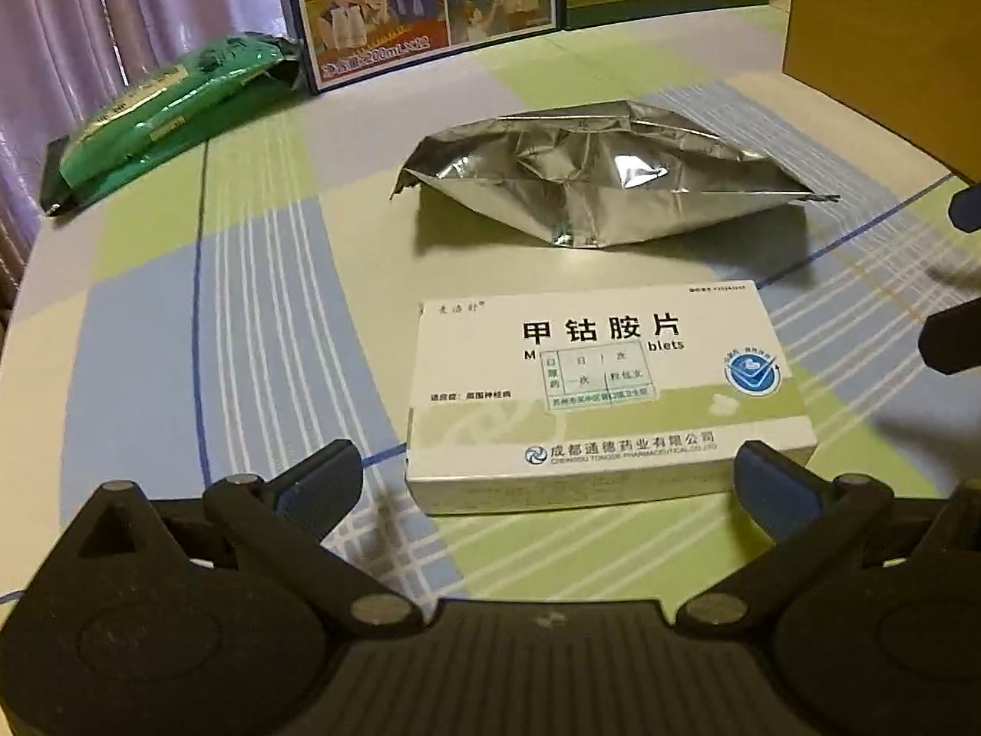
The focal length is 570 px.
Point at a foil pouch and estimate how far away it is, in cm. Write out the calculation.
Pixel: (599, 184)
Endpoints: (603, 102), (622, 245)
Size in the image = sqrt((622 - 603)^2 + (245 - 102)^2) = 144 px
Real size: about 6.2 cm
Depth = focal length * real size / size in the image = 570 * 6.2 / 144 = 24.5 cm
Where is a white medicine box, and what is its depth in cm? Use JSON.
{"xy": [599, 391], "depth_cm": 16.9}
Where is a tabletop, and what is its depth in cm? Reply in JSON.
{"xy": [262, 276], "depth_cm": 24.7}
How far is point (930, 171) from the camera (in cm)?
30.9
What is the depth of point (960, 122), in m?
0.286
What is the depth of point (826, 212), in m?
0.276
